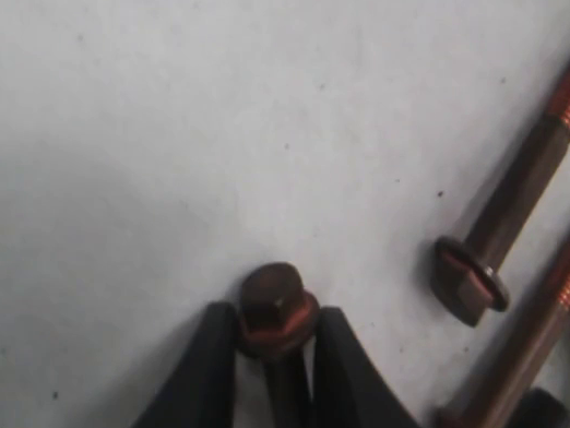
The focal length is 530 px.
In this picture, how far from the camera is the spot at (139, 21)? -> around 10cm
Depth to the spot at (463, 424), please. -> around 14cm
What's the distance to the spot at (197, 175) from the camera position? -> around 11cm
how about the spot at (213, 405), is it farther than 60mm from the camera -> yes
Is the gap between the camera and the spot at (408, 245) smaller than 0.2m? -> yes
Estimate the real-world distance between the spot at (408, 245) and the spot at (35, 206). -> around 8cm
